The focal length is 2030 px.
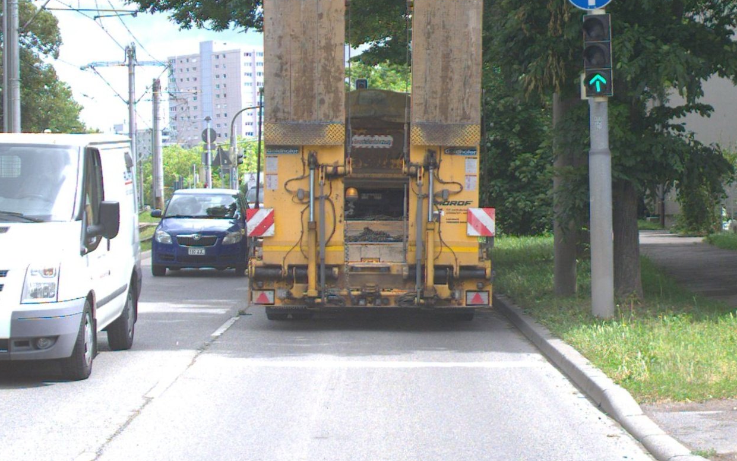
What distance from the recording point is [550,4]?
21577 mm

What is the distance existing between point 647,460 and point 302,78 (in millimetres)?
9565

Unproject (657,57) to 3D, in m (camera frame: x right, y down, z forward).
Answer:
(3.02, -1.79, 21.21)

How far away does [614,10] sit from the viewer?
20.1m

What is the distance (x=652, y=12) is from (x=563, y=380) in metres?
6.53

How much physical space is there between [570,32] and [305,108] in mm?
3154

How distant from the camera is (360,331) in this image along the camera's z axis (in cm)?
2118

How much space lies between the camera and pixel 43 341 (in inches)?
635

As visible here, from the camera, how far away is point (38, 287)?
15421 millimetres

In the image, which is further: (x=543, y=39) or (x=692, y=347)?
(x=543, y=39)

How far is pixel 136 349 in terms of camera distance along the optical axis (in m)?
18.9

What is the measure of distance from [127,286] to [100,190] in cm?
90

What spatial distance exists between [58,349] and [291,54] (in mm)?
5679

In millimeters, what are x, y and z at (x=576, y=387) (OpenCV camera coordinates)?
(1595, 1195, 15615)

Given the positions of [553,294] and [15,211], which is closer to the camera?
[15,211]

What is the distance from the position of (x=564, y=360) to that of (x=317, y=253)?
3571 mm

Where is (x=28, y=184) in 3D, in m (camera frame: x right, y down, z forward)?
(-2.93, -0.39, 17.58)

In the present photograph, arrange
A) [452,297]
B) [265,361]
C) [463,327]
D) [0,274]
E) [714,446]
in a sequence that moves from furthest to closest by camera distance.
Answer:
[463,327] > [452,297] > [265,361] > [0,274] > [714,446]

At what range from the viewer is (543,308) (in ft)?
75.0

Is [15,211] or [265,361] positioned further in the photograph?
[265,361]

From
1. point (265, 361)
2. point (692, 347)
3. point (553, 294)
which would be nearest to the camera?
point (692, 347)

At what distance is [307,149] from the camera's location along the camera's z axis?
20.4 m

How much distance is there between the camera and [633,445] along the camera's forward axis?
39.6 feet
